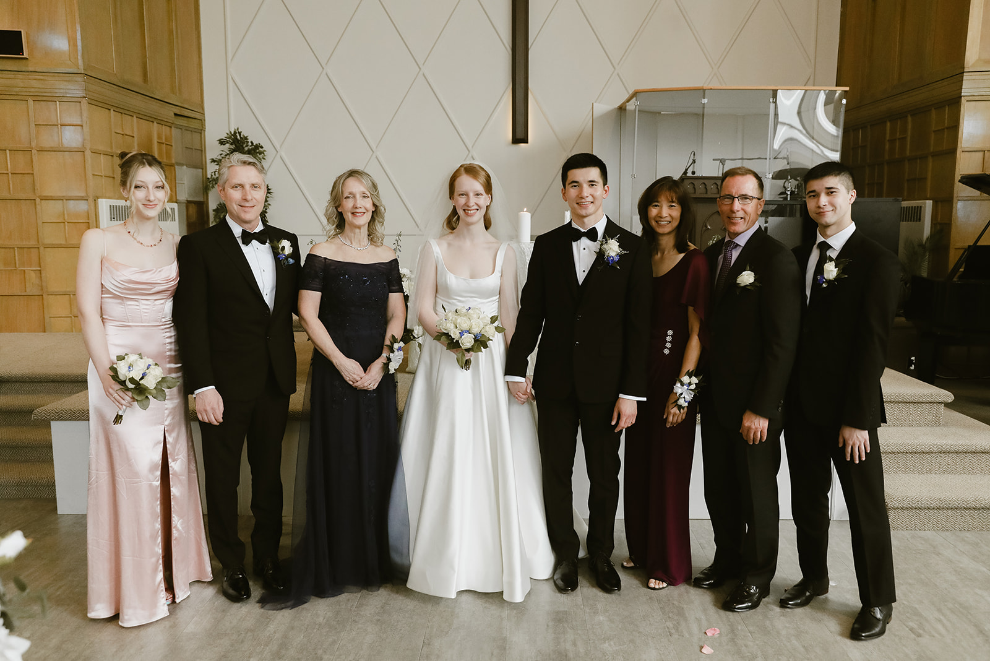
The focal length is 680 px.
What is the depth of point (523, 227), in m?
4.18
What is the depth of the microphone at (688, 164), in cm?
677.0
